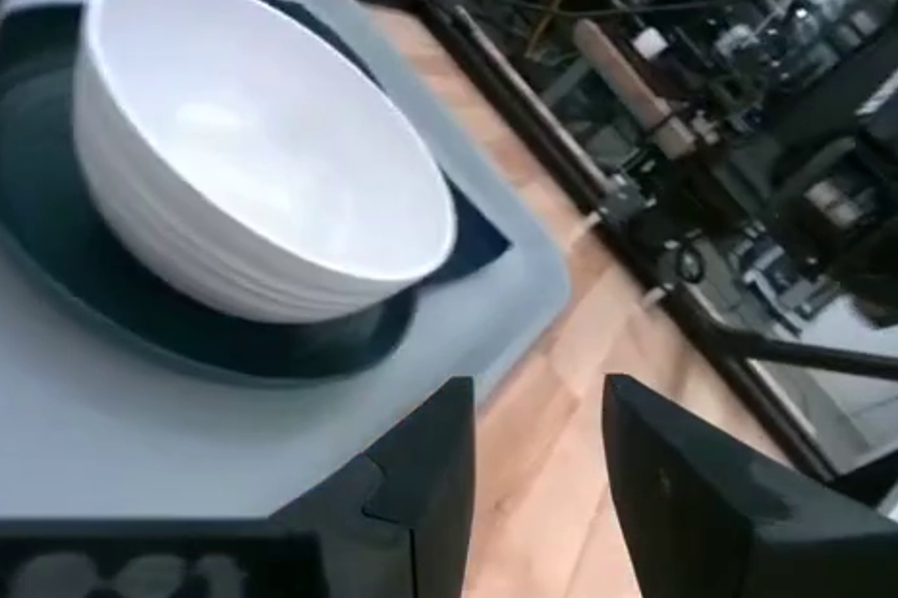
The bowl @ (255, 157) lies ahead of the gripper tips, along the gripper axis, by 194 millimetres.
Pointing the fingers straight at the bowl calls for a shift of 118 millimetres to the left and 17 millimetres up.
